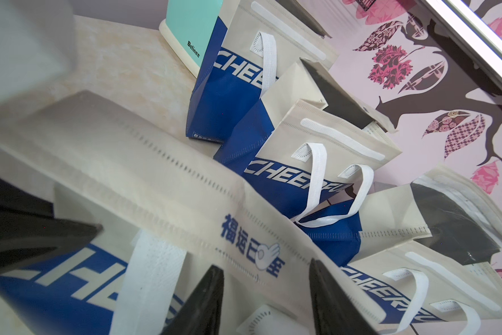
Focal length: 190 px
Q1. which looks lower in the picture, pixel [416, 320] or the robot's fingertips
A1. pixel [416, 320]

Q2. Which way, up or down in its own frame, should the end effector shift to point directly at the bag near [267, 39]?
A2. up

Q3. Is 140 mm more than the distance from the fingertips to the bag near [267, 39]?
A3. no

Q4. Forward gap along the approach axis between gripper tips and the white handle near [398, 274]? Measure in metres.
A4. 0.091 m

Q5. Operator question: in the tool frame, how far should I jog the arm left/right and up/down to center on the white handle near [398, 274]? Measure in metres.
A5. 0.160 m to the right, 0.127 m down

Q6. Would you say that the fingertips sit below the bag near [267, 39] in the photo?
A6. yes

